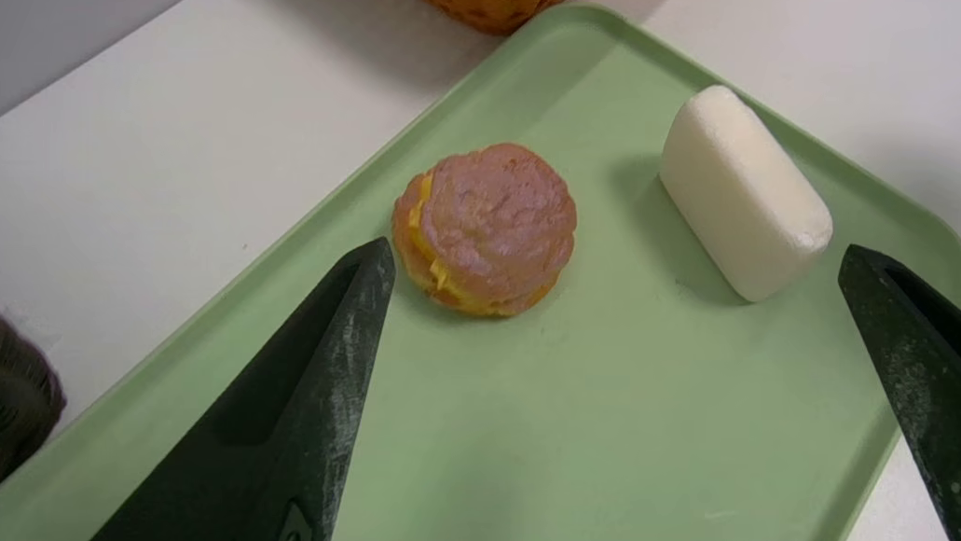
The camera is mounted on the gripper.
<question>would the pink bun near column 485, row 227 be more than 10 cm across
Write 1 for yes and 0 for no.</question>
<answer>0</answer>
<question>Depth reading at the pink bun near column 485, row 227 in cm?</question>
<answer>The depth of the pink bun near column 485, row 227 is 22.9 cm.</answer>
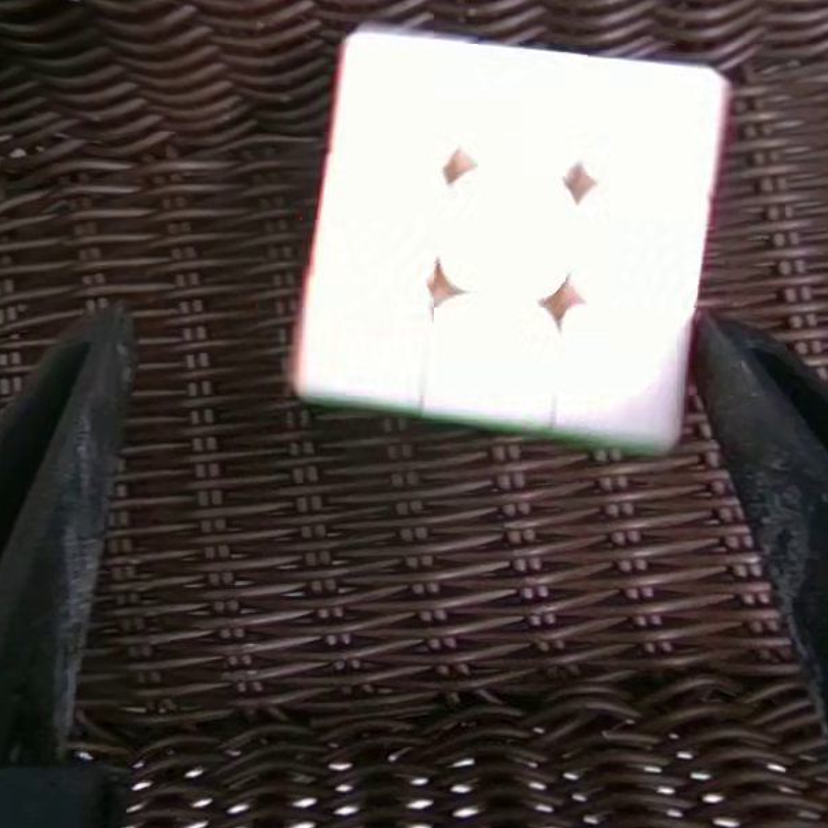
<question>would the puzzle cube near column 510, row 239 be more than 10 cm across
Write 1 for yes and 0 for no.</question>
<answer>0</answer>
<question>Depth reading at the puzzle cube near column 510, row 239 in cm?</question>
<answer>The depth of the puzzle cube near column 510, row 239 is 14.1 cm.</answer>
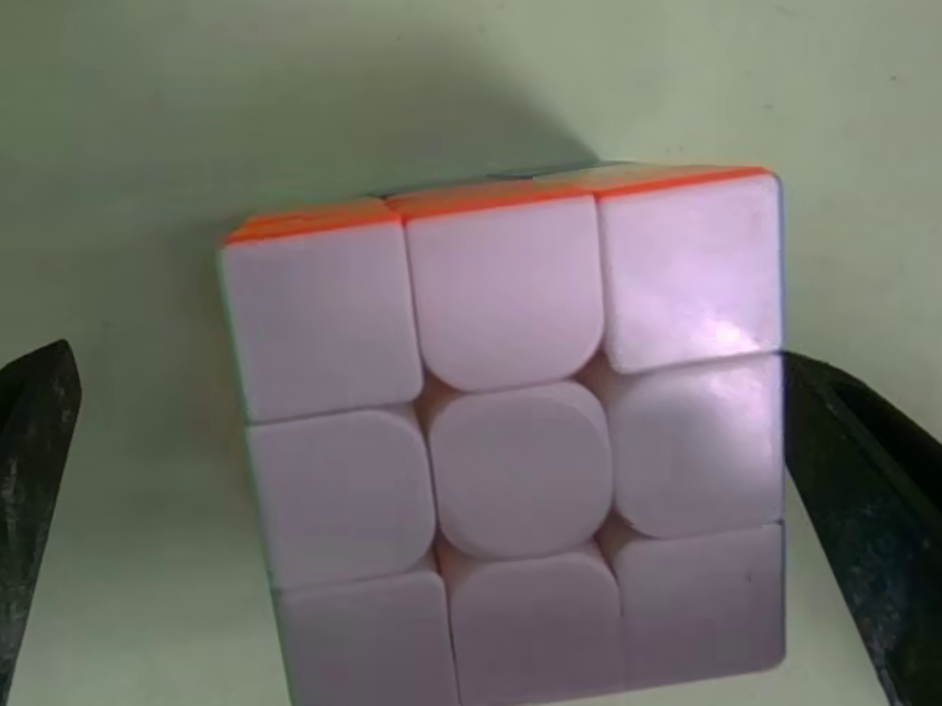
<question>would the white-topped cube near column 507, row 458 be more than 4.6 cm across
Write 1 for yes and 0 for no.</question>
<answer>0</answer>
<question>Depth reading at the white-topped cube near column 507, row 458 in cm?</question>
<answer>The depth of the white-topped cube near column 507, row 458 is 9.5 cm.</answer>
